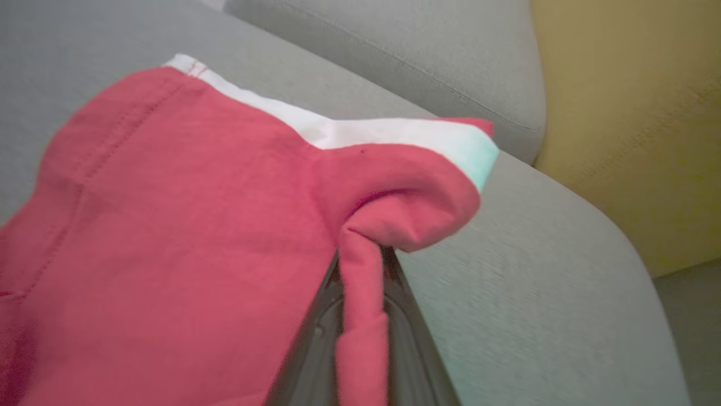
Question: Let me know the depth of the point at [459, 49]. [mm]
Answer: Estimated at 442 mm.

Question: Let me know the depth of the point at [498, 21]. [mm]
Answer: Estimated at 606 mm.

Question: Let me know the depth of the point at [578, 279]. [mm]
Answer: Estimated at 228 mm.

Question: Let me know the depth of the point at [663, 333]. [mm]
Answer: Estimated at 242 mm.

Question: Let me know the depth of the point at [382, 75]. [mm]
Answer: Estimated at 400 mm.

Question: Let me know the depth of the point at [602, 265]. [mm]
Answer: Estimated at 257 mm.

